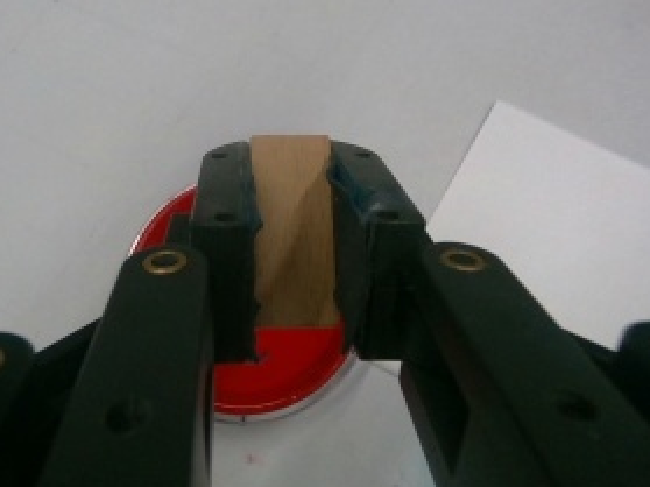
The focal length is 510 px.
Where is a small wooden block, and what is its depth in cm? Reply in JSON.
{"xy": [290, 157], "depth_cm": 10.8}
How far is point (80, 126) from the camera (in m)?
0.197
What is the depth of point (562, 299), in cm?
16.3
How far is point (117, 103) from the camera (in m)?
0.199
